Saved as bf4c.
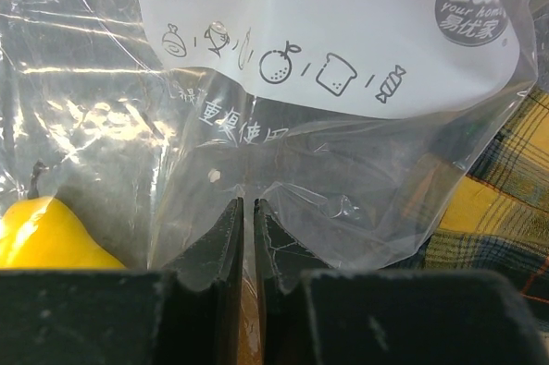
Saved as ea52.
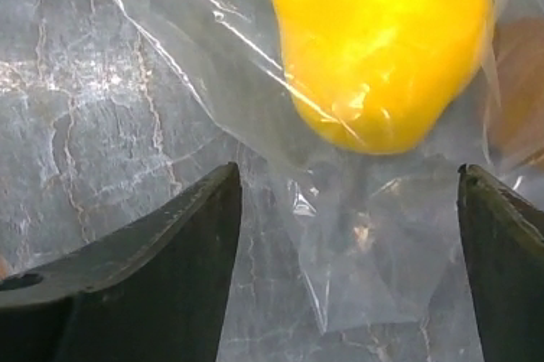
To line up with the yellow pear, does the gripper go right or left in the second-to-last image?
Left
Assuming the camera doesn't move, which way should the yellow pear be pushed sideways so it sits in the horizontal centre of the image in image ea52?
Left
